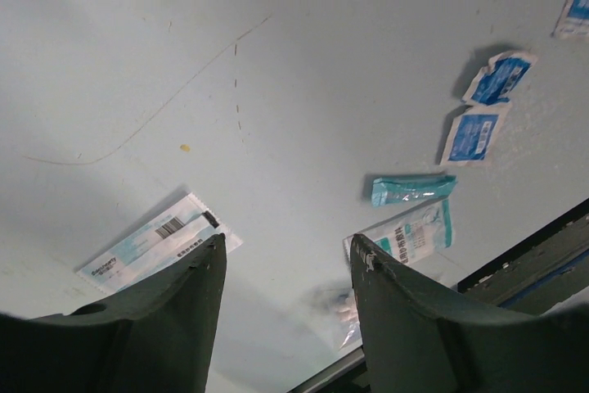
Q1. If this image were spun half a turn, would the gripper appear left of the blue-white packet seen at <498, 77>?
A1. No

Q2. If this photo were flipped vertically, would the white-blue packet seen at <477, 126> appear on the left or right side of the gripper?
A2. Right

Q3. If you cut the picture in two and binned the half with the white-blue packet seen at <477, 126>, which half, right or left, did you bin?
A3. Right

